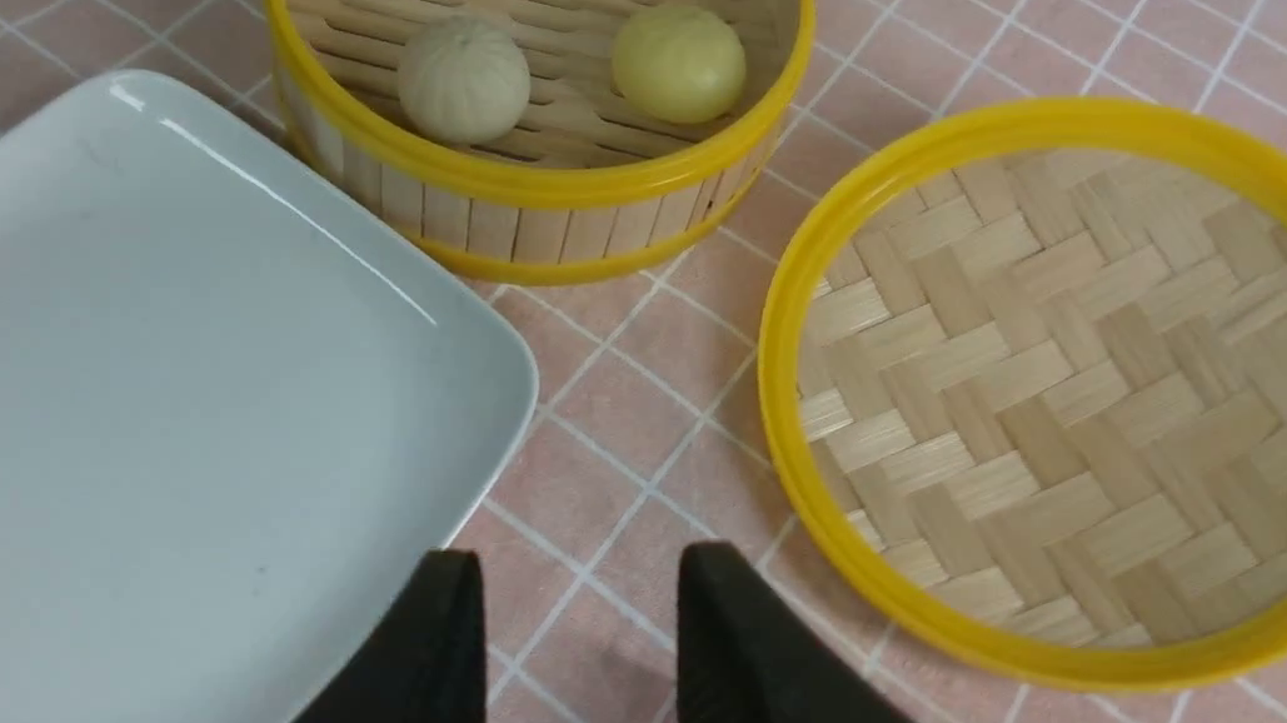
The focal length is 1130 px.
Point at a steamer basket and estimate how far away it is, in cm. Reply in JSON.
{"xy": [568, 203], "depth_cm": 41.7}
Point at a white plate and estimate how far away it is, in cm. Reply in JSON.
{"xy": [118, 419], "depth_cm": 41.4}
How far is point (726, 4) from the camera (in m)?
0.51
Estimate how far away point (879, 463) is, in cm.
43.0
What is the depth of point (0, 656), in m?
0.37
